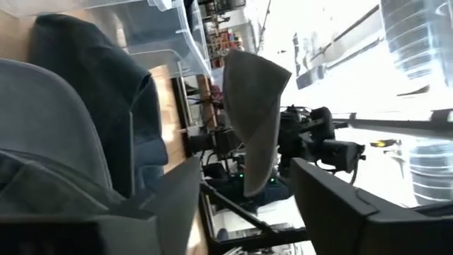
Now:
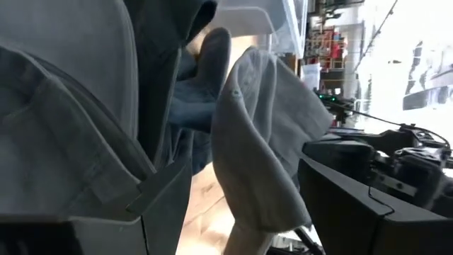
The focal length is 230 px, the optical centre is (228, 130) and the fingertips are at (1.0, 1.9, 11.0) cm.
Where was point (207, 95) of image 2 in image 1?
[149, 134]
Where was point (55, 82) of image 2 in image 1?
[34, 165]
